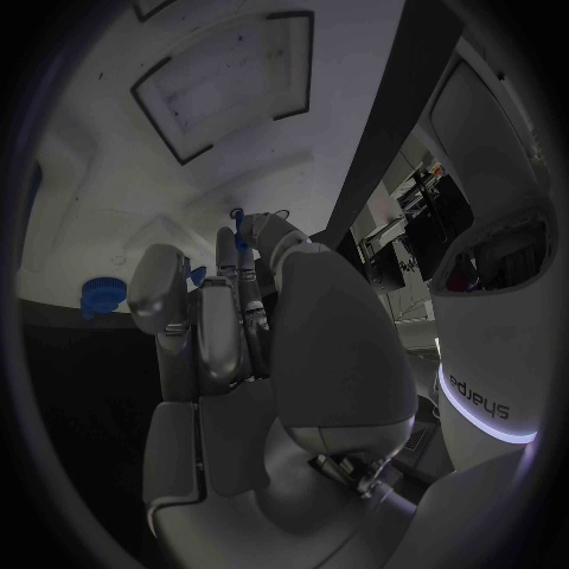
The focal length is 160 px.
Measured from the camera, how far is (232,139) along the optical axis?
0.258ft

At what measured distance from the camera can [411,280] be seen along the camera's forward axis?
2.994m

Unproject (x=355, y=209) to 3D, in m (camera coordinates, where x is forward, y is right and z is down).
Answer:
(0.249, 0.130, -0.105)

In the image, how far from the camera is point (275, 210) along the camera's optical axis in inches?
6.13

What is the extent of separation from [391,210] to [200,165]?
1.670 meters

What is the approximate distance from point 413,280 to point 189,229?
4.250 m

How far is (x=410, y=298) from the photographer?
10.108ft

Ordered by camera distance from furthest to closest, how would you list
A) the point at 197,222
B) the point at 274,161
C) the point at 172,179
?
the point at 197,222 → the point at 274,161 → the point at 172,179

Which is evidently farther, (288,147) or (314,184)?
(314,184)

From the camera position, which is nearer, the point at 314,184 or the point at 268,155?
the point at 268,155

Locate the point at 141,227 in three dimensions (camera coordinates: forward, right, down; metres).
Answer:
(0.096, -0.110, -0.037)

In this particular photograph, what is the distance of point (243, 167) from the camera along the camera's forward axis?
10.1cm

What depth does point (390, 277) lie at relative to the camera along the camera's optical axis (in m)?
1.362

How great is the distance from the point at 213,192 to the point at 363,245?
1.564 meters

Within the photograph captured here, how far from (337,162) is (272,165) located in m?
0.069

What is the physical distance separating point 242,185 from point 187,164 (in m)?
0.042

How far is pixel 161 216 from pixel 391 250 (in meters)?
1.695

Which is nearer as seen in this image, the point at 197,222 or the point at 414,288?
the point at 197,222

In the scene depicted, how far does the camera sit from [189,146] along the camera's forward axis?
55mm

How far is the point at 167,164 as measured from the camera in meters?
0.071

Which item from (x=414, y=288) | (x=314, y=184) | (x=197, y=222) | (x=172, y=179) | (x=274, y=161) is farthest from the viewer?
(x=414, y=288)

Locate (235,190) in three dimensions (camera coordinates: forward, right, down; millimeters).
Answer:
(111, -34, -57)

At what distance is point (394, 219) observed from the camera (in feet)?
4.081
